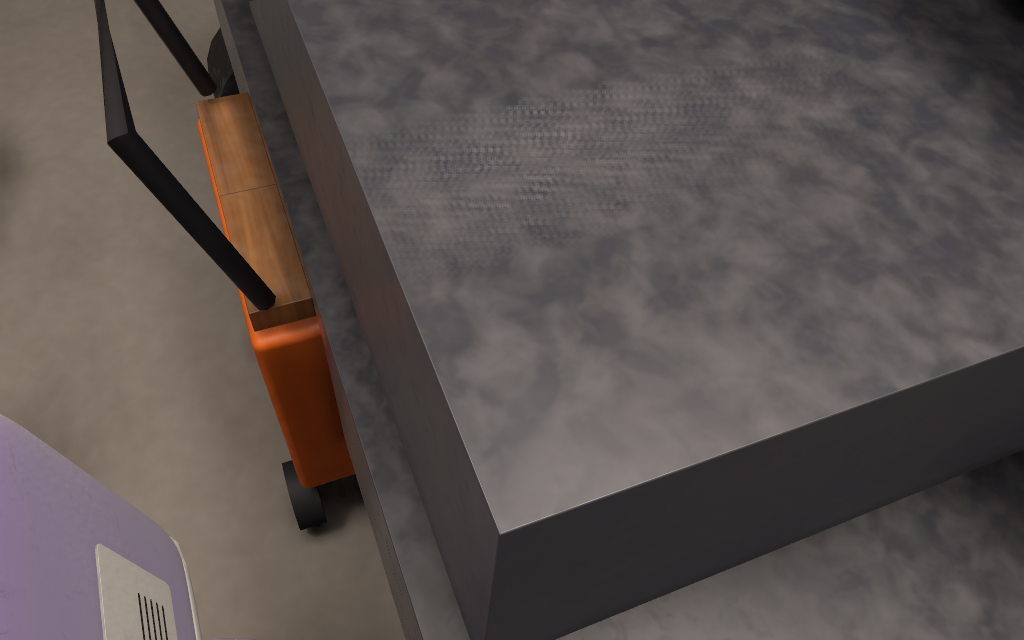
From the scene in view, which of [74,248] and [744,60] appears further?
[74,248]

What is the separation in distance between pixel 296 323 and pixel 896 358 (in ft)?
3.001

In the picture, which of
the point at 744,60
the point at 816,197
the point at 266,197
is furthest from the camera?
the point at 266,197

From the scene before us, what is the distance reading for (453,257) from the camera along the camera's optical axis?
70.5 cm

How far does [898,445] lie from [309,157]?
0.892 metres

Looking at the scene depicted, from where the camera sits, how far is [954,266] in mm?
738

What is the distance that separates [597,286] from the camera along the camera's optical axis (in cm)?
69.6

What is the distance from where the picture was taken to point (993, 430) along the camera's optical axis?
35.91 inches

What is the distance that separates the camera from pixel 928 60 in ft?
3.071

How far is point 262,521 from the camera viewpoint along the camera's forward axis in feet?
6.011

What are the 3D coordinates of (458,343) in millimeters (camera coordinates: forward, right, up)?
(650, -44, -19)

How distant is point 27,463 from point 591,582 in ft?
1.688

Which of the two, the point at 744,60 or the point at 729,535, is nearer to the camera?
the point at 729,535

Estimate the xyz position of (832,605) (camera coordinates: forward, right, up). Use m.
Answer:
(0.944, 0.384, -0.342)

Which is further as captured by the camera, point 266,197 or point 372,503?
point 266,197

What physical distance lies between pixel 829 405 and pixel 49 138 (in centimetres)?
266.3

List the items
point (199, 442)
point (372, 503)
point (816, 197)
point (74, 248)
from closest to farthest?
point (816, 197), point (372, 503), point (199, 442), point (74, 248)

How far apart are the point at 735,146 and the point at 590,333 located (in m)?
0.298

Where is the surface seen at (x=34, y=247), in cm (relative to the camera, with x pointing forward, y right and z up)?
(226.9, -137.6, 20.9)

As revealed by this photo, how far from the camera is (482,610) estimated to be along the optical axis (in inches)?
28.91

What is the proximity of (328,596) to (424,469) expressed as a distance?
1025 mm

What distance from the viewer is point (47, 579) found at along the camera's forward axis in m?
0.634

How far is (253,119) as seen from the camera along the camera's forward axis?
1495 mm
